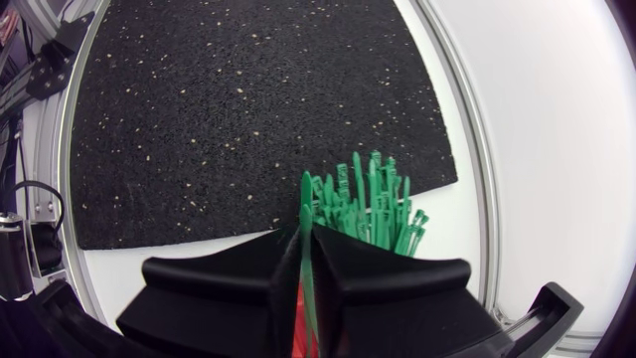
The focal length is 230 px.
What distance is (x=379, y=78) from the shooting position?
31.2 centimetres

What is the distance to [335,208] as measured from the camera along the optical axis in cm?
16.8

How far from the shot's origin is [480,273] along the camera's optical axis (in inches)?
13.50

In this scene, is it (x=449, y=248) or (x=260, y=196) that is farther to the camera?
(x=449, y=248)

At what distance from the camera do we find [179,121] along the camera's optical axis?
228 mm

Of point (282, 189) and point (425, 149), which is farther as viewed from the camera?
point (425, 149)

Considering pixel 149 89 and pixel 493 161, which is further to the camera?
pixel 493 161

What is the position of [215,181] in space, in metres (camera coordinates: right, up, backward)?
(-0.101, -0.015, -0.230)

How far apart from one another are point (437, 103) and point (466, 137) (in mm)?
110

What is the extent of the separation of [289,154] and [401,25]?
35.3 cm

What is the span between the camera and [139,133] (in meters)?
0.212

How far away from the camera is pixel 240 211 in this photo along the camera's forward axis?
0.764 feet

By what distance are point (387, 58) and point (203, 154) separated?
1.019ft

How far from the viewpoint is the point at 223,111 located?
0.243 metres

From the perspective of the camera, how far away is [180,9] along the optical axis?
0.800 ft

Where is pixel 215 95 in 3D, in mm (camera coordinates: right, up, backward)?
(-111, 85, -243)

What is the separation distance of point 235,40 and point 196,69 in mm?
67

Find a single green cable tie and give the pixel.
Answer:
(306,211)
